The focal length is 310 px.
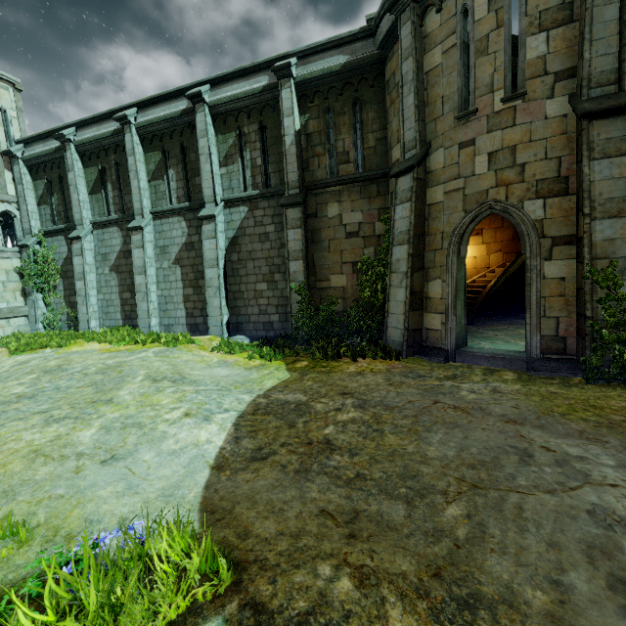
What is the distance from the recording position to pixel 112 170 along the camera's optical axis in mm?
14367

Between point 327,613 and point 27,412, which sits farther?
point 27,412

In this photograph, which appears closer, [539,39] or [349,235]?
[539,39]

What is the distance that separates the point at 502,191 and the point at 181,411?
27.5 ft

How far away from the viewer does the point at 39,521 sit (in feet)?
10.2

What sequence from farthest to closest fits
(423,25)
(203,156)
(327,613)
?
(203,156) → (423,25) → (327,613)

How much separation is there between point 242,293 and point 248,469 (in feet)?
30.9

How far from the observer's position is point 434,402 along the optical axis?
225 inches

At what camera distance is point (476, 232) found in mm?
15609

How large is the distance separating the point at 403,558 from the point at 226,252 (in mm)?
12028

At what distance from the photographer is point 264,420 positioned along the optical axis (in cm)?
517

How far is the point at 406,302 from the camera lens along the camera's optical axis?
8.75 metres

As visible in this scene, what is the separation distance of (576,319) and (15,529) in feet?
31.8

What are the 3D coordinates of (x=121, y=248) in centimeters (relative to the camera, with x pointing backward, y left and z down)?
(-1463, 894, -300)

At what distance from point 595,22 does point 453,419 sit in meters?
8.22

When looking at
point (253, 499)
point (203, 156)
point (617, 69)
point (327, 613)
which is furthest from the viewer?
point (203, 156)

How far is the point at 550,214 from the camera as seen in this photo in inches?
275

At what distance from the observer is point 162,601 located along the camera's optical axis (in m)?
2.12

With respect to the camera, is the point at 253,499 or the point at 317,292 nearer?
the point at 253,499

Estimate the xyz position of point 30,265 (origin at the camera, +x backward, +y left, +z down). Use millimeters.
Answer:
(-15828, 14270, -2399)

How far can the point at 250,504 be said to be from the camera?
10.6 ft

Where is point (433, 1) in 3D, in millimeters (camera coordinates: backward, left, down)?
(-7980, -3080, -7943)

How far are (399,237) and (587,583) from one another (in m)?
7.96
